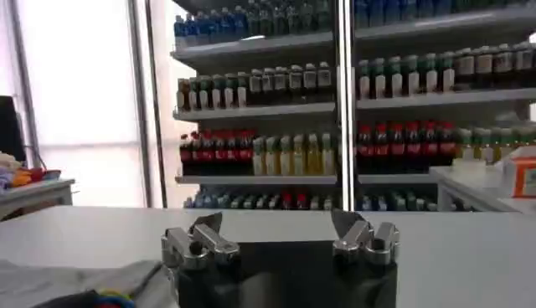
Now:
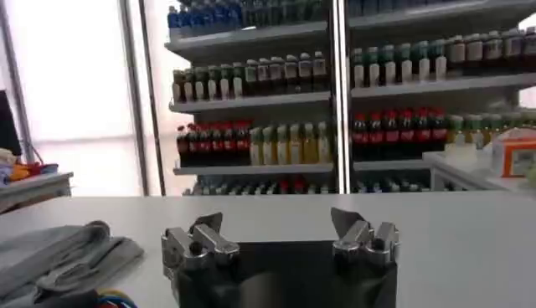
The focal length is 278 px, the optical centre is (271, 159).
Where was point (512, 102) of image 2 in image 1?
[523, 116]
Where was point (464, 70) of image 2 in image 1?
[473, 83]
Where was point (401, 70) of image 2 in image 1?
[408, 82]
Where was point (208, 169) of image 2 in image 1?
[211, 178]
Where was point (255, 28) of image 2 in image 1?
[260, 37]
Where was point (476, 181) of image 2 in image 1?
[485, 199]
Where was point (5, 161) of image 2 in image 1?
[7, 166]
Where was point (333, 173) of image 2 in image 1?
[337, 186]
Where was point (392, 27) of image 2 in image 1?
[399, 38]
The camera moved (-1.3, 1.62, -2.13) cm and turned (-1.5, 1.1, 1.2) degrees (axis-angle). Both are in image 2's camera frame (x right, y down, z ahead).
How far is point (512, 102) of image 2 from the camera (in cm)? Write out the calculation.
Same point in image 1: (523, 116)
Lens distortion: small
With the camera's turn undone = (523, 116) rotated by (1.5, -1.1, -1.2) degrees = (514, 104)
Disparity in x = 514 − 512 = 2 px, too small to triangulate
Depth by eye ≈ 146.7 cm
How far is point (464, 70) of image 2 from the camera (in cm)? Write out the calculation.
Same point in image 1: (473, 83)
Lens distortion: small
With the camera's turn undone = (473, 83) rotated by (1.5, -1.1, -1.2) degrees = (465, 72)
Disparity in y = 72 − 70 = 2 px, too small to triangulate
Depth by eye ≈ 129.0 cm
